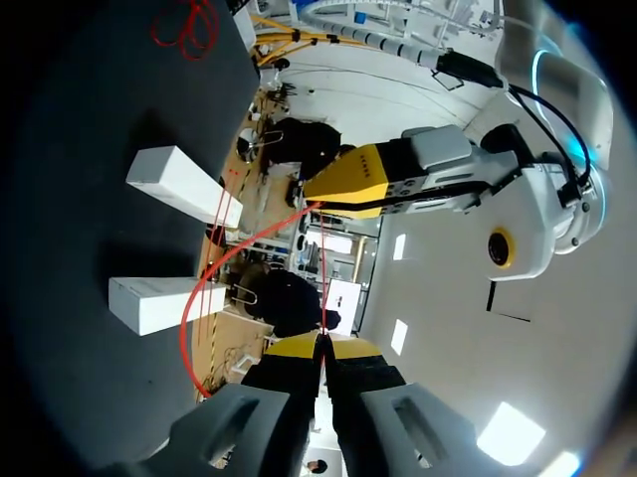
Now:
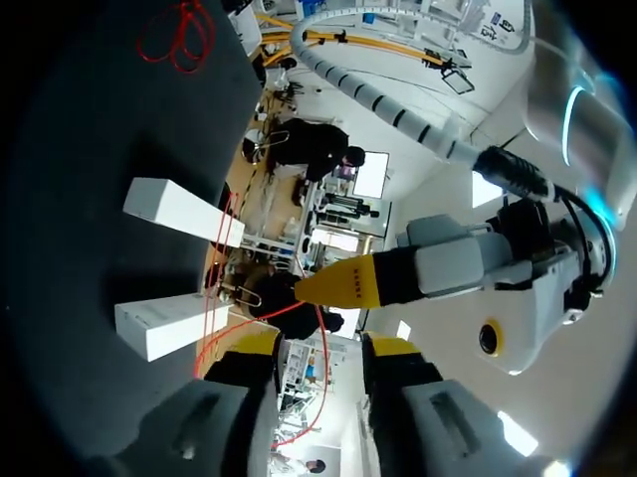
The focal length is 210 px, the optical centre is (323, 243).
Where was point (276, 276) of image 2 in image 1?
[271, 273]
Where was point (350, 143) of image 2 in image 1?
[342, 142]
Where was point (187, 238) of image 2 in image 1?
[185, 219]
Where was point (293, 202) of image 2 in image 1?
[286, 203]
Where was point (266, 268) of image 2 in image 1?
[261, 266]
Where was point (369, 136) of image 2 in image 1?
[362, 136]
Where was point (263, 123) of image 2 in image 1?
[257, 123]
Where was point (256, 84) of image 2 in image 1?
[254, 77]
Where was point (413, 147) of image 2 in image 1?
hidden
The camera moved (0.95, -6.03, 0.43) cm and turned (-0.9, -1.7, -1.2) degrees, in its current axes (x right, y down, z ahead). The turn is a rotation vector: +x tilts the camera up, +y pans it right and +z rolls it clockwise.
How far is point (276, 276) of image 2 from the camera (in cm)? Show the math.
Match in image 1: (271, 273)
Lens distortion: small
With the camera's turn undone = (271, 273) rotated by (0.9, 1.7, 1.2) degrees = (277, 268)
Disparity in y = 268 − 276 = -8 px, too small to triangulate
Estimated depth ≈ 175.8 cm
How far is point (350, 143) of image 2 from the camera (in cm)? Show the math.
Match in image 1: (342, 142)
Lens distortion: too large to triangulate
Estimated depth ≈ 355.5 cm
